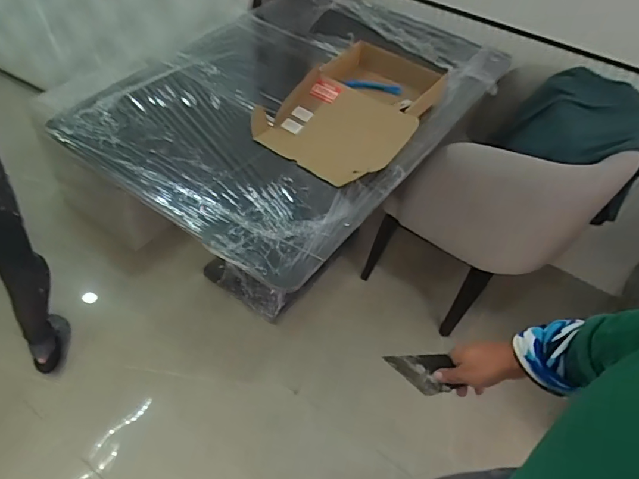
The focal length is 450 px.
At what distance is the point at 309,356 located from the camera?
1.527 m

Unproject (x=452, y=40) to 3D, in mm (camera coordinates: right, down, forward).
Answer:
(403, -618, 1568)

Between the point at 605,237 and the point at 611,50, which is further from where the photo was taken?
the point at 611,50

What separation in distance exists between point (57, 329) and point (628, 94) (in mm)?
1868

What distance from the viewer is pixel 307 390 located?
1467 millimetres

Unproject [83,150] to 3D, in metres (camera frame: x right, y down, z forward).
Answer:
(-0.561, -0.210, 1.022)

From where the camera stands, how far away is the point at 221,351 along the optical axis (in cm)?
149.6

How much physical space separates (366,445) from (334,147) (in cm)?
91.2

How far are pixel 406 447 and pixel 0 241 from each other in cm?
136.6

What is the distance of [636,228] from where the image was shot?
158.2 centimetres

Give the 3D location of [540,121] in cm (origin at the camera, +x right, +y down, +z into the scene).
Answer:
(59.2, -31.5, 137.3)

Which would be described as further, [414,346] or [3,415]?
[414,346]

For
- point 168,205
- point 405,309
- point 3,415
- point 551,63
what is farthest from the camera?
point 405,309

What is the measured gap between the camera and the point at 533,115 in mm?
1381

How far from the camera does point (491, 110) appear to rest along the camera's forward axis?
54.02 inches

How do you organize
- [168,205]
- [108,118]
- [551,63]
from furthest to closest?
[551,63], [108,118], [168,205]

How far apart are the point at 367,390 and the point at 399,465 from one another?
9.56 inches

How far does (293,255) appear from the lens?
2.982ft

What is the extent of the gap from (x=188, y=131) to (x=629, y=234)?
4.659 ft

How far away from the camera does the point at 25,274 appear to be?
1.256m

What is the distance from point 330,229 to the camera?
0.972 metres

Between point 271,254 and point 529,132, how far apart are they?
86.2cm

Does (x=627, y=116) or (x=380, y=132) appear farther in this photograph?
(x=627, y=116)
